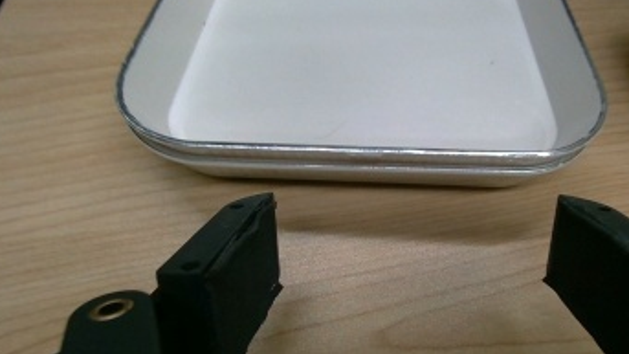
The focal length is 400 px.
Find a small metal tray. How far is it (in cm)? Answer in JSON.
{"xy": [398, 79], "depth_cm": 15.6}
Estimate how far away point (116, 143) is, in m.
0.137
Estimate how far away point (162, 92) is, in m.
0.139
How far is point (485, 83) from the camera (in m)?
0.156
